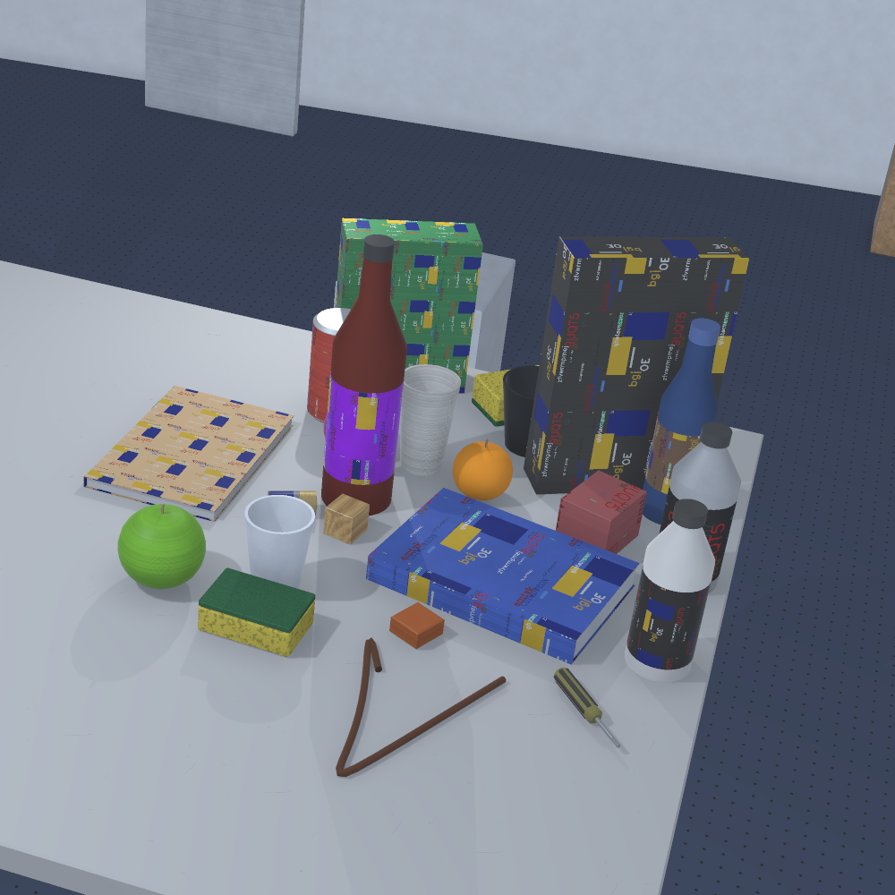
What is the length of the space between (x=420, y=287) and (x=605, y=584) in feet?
1.523

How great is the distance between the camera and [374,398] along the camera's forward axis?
161.4 cm

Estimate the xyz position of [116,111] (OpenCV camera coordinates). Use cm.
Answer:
(-102.8, -104.4, 495.4)

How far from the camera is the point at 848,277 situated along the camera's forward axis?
14.598 ft

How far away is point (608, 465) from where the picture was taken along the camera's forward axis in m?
1.761

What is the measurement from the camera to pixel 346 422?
5.353 ft

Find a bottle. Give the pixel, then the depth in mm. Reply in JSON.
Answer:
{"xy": [366, 388], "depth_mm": 1607}

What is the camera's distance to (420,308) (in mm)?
1869

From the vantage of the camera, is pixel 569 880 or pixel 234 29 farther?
pixel 234 29

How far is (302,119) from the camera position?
5.067 meters

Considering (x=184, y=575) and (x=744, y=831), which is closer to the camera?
(x=184, y=575)

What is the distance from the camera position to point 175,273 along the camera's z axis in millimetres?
4024

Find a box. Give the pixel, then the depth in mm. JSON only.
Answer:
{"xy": [622, 348], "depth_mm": 1684}

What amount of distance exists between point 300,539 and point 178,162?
3337 mm

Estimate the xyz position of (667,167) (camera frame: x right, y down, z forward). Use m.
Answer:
(0.695, -0.885, 5.043)

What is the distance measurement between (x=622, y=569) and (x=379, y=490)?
27.0 centimetres

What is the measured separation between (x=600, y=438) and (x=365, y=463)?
0.268 meters

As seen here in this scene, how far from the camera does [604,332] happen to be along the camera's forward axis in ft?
5.473

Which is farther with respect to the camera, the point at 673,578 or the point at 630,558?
the point at 630,558
